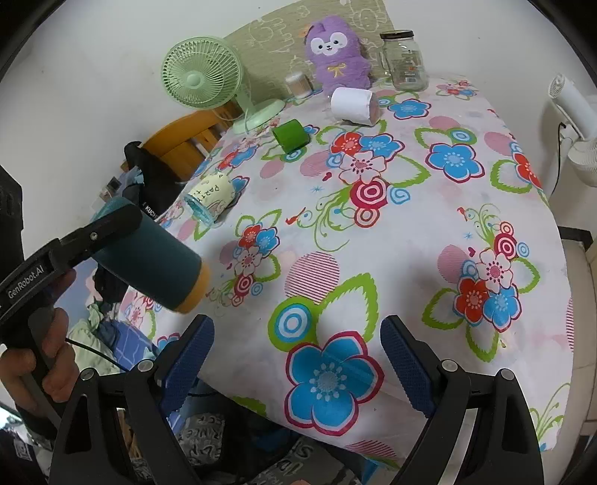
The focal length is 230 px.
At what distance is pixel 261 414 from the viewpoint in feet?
0.57

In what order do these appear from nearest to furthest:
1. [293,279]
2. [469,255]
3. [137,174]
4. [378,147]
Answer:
1. [469,255]
2. [293,279]
3. [378,147]
4. [137,174]

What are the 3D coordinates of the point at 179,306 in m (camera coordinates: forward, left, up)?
(0.175, 0.100, -0.044)

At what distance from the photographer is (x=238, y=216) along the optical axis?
343 mm

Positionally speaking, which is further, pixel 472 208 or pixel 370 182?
pixel 370 182

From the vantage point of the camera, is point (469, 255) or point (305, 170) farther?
point (305, 170)

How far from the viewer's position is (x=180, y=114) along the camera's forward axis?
2.332 ft

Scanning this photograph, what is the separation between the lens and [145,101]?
25.65 inches

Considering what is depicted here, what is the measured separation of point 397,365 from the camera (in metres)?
0.09

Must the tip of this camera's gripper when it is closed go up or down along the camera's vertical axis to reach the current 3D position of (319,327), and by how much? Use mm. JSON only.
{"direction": "down", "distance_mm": 28}

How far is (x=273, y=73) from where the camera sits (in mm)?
520

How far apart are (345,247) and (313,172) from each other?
0.14 metres

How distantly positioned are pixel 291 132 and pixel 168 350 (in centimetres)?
36.5

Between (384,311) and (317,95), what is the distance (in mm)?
578

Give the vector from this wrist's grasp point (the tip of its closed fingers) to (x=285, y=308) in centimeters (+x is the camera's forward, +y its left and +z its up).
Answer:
(9.5, 1.2, -1.6)

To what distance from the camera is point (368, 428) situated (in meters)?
0.13

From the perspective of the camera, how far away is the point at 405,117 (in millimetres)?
307

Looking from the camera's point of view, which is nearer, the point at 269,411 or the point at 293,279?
the point at 269,411

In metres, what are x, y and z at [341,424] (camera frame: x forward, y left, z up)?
(0.143, -0.036, -0.134)

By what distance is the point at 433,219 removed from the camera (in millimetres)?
201

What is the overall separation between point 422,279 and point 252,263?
191 millimetres

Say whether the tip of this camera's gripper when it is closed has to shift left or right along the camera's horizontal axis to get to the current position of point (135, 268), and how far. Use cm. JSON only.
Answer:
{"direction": "left", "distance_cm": 12.0}

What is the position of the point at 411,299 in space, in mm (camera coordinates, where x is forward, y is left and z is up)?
(174, -97, -37)

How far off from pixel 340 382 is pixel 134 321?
376 mm

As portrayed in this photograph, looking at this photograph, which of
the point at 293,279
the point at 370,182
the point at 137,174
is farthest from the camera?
the point at 137,174

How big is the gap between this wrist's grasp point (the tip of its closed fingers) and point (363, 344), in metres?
0.08

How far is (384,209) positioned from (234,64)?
471mm
